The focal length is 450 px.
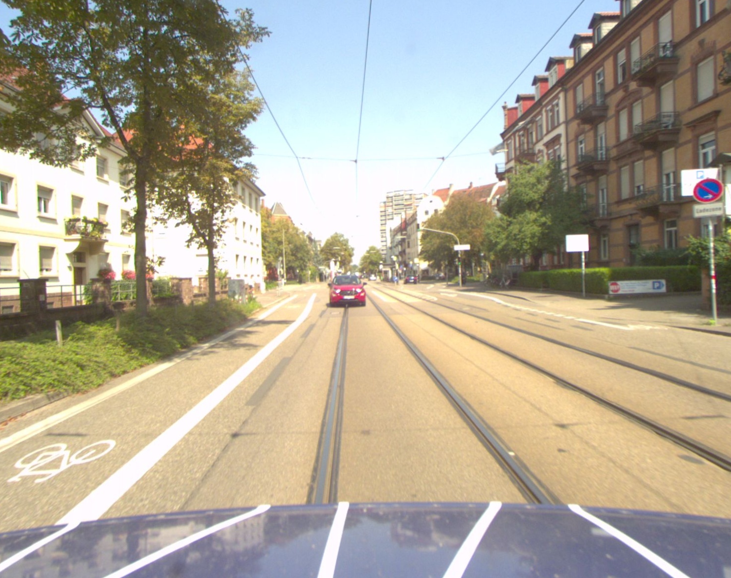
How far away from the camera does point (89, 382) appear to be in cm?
694

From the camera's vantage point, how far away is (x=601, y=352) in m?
9.36

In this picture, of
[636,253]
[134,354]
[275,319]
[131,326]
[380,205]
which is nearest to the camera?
[134,354]

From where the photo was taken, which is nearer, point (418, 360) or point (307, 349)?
point (418, 360)

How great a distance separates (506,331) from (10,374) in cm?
1133

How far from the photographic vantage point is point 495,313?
18235 millimetres

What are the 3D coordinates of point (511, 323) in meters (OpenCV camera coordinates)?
(4.67, 1.09, 14.88)

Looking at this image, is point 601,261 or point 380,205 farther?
point 380,205

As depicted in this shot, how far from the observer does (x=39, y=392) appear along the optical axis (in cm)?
593

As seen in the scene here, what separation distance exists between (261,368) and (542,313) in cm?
1284

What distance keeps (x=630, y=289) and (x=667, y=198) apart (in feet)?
27.2

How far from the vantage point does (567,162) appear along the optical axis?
115ft

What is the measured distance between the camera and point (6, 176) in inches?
746

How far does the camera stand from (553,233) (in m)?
28.6

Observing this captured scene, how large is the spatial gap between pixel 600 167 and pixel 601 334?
21617 millimetres

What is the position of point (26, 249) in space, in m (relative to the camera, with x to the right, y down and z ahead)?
(-15.92, -1.85, 20.12)

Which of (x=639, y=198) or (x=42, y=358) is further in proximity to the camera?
(x=639, y=198)

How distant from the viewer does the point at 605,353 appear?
930 centimetres

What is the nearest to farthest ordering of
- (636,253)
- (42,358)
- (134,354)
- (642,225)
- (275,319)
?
1. (42,358)
2. (134,354)
3. (275,319)
4. (636,253)
5. (642,225)

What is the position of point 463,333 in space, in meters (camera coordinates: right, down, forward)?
(2.67, 1.23, 12.80)

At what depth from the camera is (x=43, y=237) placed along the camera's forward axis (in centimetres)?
2126

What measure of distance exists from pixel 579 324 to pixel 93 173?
26.7 meters

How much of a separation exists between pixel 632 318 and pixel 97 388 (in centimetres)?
1541
